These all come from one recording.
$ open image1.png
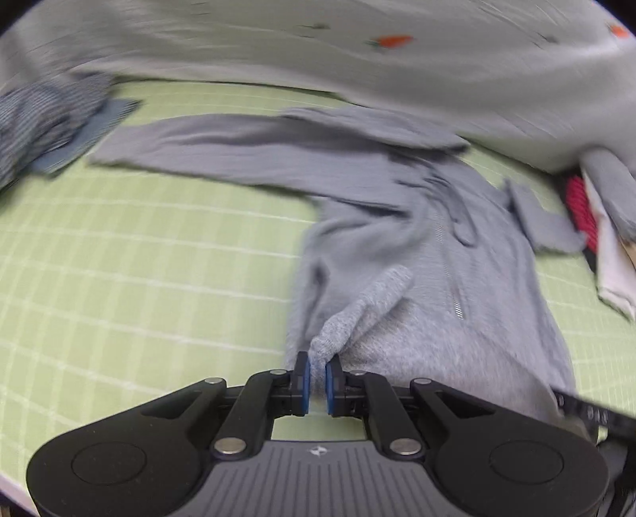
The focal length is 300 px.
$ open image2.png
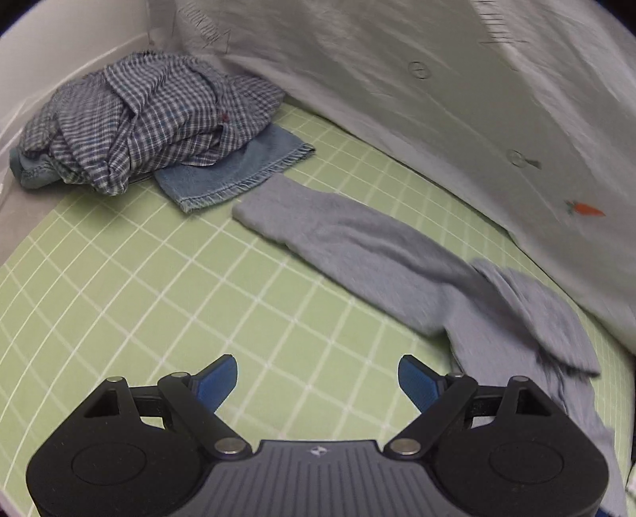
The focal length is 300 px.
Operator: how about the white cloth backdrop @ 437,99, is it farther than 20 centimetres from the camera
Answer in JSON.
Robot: {"value": true}
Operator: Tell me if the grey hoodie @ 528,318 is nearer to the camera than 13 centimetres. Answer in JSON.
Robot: {"value": false}
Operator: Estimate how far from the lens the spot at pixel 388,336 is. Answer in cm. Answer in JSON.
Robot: {"value_cm": 27.5}
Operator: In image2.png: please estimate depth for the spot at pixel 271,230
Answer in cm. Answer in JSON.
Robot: {"value_cm": 28.8}
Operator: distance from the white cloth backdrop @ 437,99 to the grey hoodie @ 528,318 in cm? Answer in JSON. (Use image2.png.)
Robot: {"value_cm": 31.9}
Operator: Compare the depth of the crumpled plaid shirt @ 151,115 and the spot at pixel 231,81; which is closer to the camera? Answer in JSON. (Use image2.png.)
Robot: {"value": "crumpled plaid shirt @ 151,115"}
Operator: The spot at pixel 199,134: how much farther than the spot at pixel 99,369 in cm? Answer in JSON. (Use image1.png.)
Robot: {"value_cm": 14.0}
